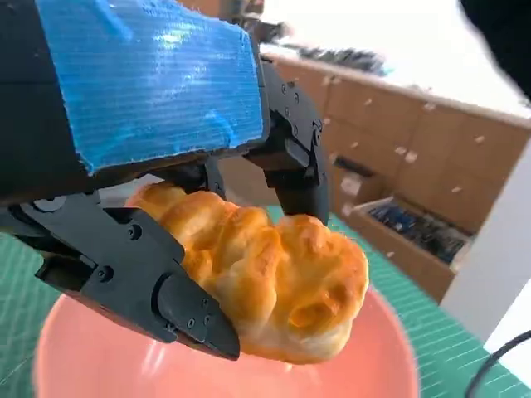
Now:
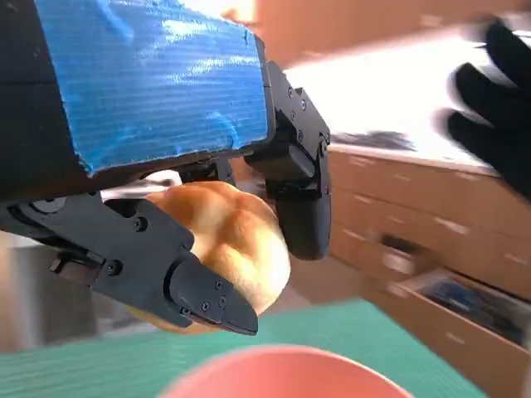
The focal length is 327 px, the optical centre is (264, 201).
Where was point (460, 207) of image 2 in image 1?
[418, 137]
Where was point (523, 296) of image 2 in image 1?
[455, 222]
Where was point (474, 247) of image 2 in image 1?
[424, 176]
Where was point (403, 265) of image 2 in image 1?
[357, 190]
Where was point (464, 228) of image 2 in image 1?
[418, 158]
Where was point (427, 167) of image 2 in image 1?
[394, 94]
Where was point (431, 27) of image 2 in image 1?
out of view
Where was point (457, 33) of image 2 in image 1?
out of view
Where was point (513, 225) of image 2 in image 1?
[462, 157]
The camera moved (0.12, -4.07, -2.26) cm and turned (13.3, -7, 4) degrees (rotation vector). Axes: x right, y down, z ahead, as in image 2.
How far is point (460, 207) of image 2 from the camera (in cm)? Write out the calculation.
In image 1: (418, 137)
Lens distortion: small
Corrected for the turn = (418, 137) rotated by (-13.3, 7, -4) degrees = (463, 200)
Parallax in y = 200 - 207 = -7 px, too small to triangulate
Depth ≈ 166.4 cm
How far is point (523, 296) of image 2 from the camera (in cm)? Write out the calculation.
In image 1: (455, 222)
Lens distortion: small
Corrected for the turn = (455, 222) rotated by (-13.3, 7, -4) degrees = (527, 289)
Parallax in y = 289 - 296 = -7 px, too small to triangulate
Depth ≈ 149.7 cm
